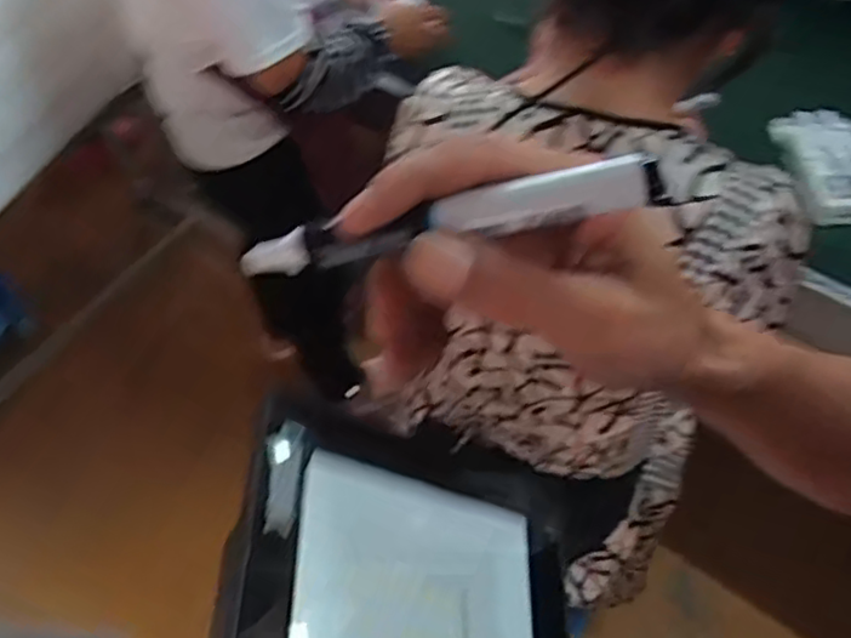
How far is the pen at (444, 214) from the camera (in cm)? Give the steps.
Edges: (240, 267), (660, 174)
Actual span across the line of sight ≈ 13.4 cm
Apparent span = √((660 - 240)² + (267 - 174)²) = 430 px
Focal length ≈ 780 px
Distance from the camera = focal length × actual span / apparent span = 780 × 13.4 / 430 = 24.3 cm
